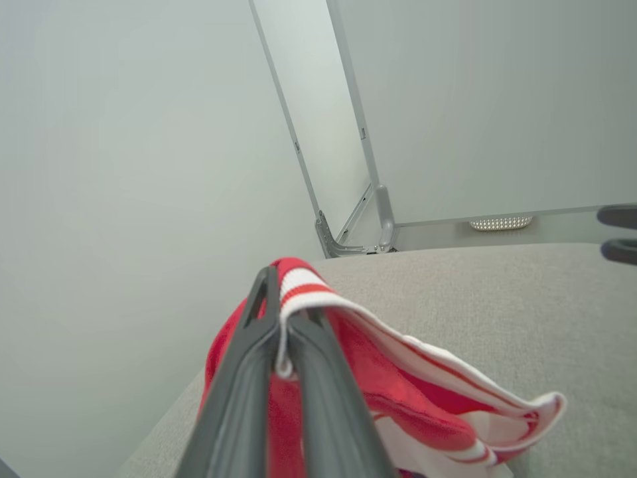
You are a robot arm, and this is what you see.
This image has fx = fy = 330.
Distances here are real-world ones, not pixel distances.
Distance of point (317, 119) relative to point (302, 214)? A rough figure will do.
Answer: 14 in
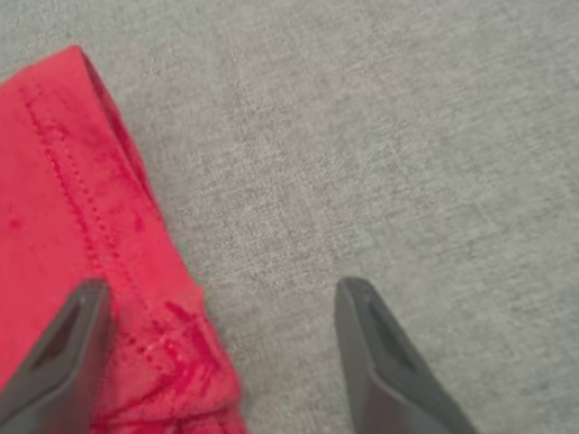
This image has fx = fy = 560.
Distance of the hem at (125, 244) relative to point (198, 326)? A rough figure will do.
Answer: 1 in
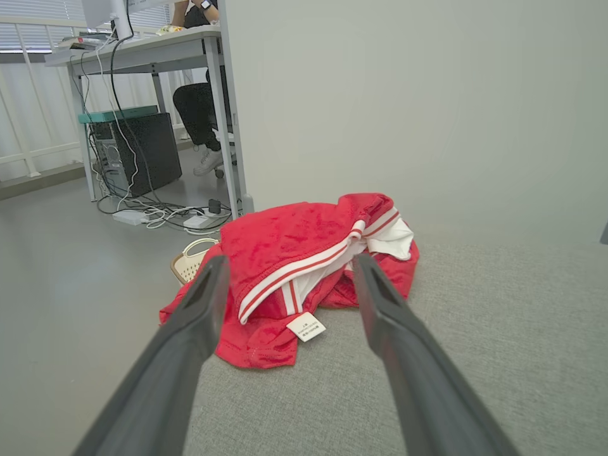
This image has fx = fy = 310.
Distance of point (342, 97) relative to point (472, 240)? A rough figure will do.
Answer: 23 in
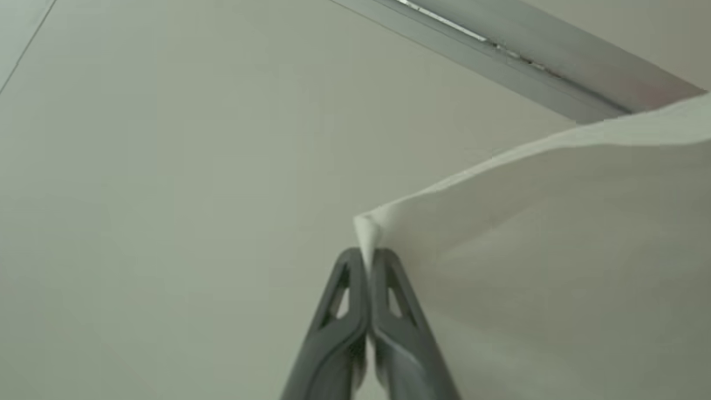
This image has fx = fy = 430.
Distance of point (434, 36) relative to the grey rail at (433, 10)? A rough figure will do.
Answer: 1 in
